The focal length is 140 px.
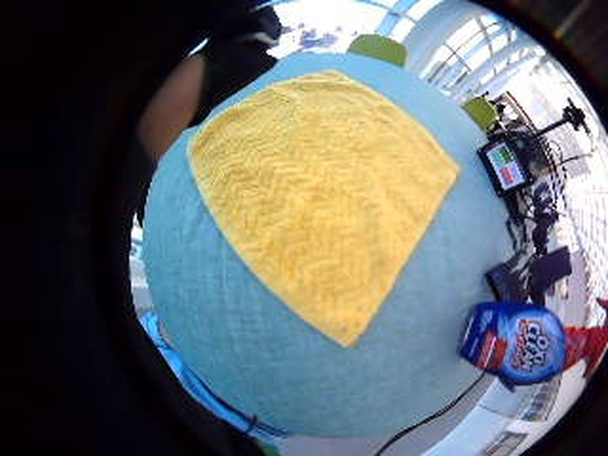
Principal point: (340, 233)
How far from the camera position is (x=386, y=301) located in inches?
4.83

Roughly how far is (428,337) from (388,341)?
2.05 inches

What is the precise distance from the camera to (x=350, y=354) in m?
0.10

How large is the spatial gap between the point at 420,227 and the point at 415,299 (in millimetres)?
76

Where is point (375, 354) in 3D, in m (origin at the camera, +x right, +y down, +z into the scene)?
(0.033, 0.113, 0.105)

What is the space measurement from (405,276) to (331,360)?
0.345 ft

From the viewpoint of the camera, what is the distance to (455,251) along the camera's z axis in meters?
0.14

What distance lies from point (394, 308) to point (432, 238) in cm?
8.8

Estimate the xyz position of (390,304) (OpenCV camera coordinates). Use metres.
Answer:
(0.047, 0.068, 0.122)

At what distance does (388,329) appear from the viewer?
0.11 metres

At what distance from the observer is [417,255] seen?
0.14 metres

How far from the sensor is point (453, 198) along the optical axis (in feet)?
0.53

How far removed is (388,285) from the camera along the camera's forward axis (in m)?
0.12

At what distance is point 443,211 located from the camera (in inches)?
6.14

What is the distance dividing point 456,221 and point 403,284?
0.11 metres

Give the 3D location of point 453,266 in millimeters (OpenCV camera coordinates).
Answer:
(134, 40, 139)

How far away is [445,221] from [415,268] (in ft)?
0.25

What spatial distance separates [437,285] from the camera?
134 mm
